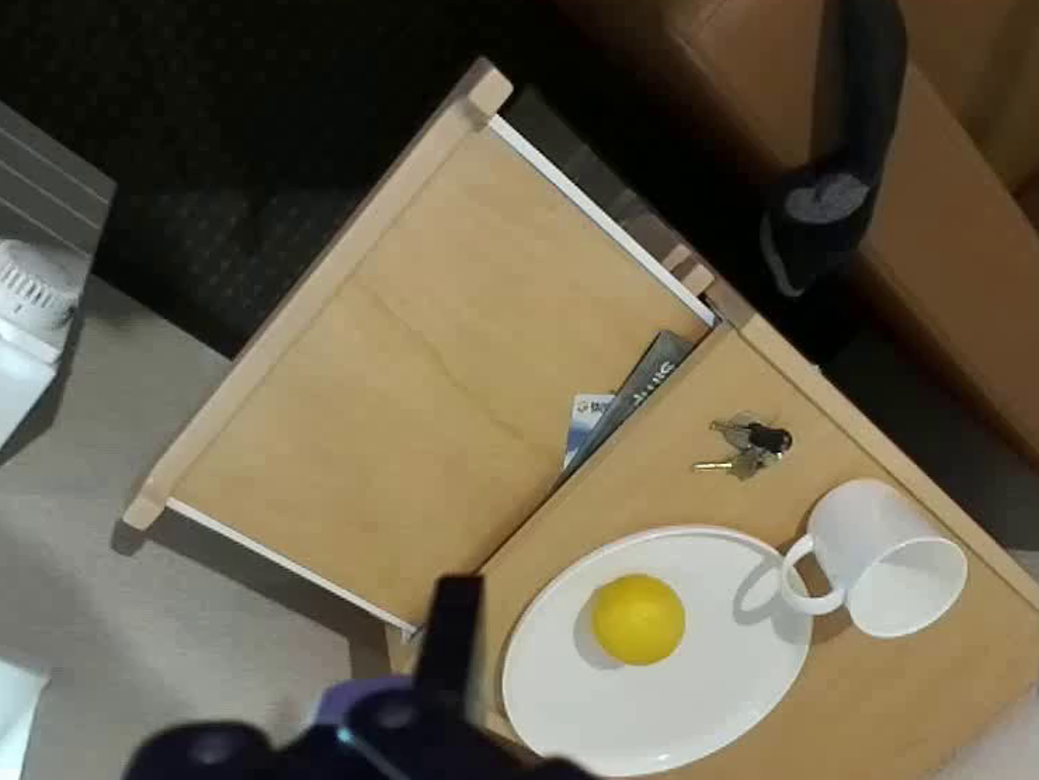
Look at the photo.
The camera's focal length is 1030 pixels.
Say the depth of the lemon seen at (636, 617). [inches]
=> 30.7 inches.
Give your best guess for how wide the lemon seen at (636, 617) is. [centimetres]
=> 7.4 centimetres.
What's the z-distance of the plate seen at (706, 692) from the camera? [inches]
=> 34.7 inches.
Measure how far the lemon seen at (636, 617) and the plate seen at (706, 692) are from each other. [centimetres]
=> 14.3 centimetres.
